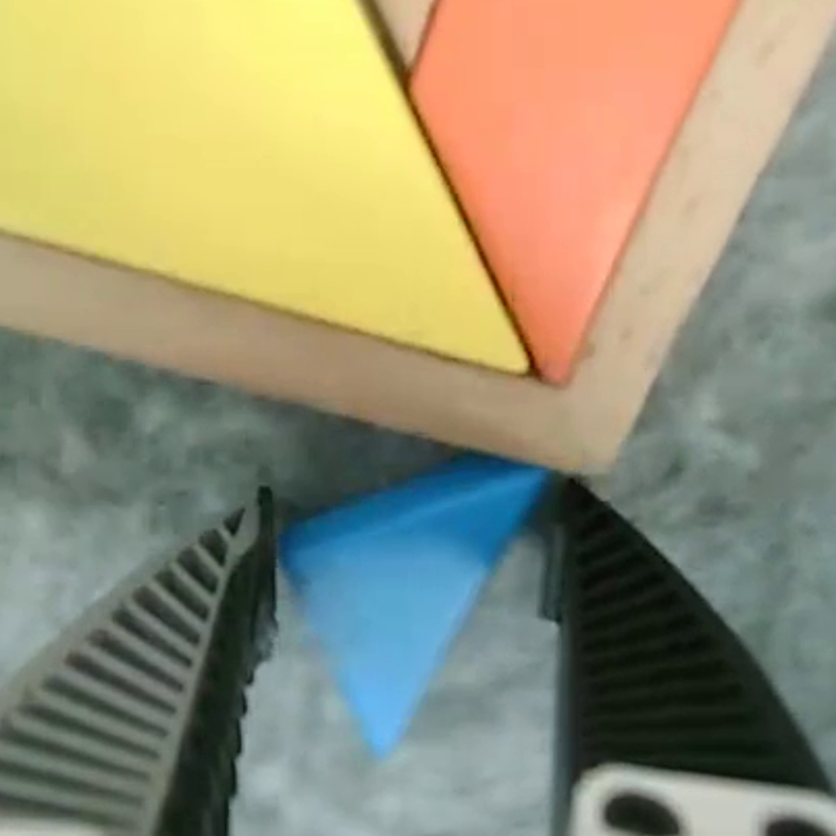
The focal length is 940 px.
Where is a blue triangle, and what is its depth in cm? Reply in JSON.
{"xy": [389, 612], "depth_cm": 11.3}
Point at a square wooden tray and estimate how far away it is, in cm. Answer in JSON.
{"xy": [132, 308], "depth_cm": 9.4}
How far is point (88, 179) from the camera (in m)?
0.088
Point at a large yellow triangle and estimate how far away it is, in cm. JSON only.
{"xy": [90, 90], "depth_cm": 8.5}
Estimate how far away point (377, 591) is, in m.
0.111
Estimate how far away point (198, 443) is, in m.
0.112
